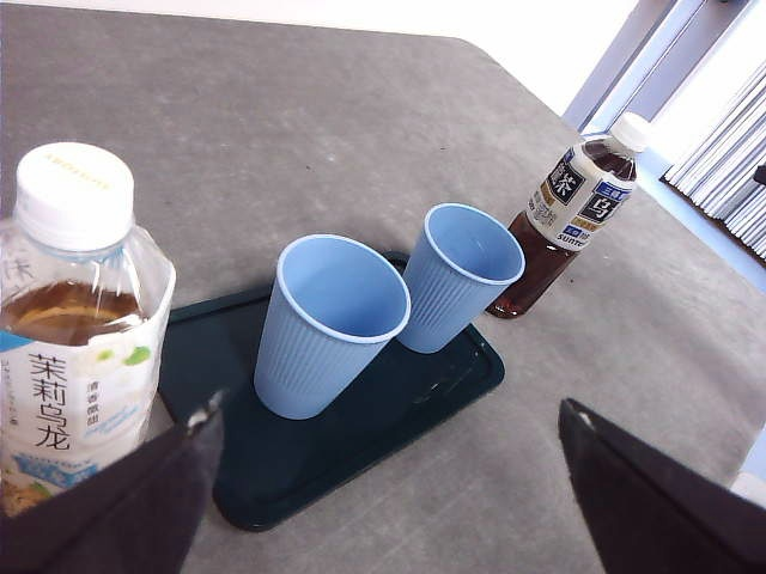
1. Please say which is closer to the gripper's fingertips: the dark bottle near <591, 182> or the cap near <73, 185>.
The cap
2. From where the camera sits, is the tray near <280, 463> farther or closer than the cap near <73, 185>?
Farther
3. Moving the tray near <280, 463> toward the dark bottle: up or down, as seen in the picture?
Up
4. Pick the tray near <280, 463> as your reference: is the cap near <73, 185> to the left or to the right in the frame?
Left
